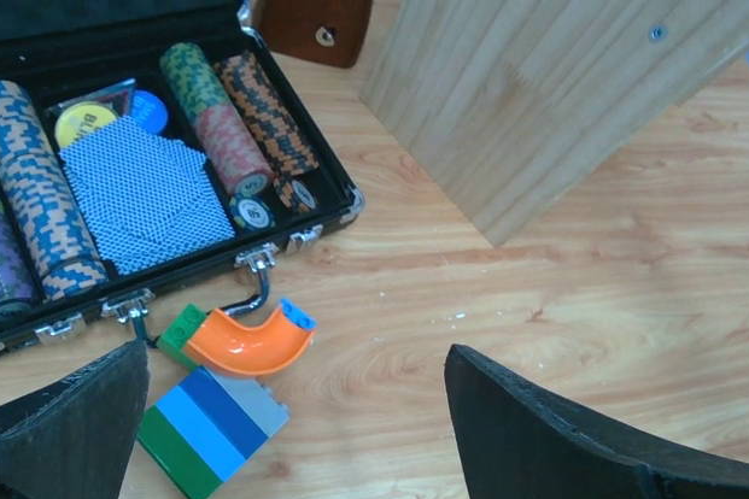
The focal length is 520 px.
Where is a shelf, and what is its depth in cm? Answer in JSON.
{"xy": [528, 109], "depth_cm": 38.2}
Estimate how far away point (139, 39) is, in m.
0.426
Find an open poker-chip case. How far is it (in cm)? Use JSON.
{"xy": [142, 283], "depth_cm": 34.6}
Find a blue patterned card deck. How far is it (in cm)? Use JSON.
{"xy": [142, 193], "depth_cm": 38.0}
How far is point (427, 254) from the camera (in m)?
0.454
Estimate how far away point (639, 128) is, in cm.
33.3
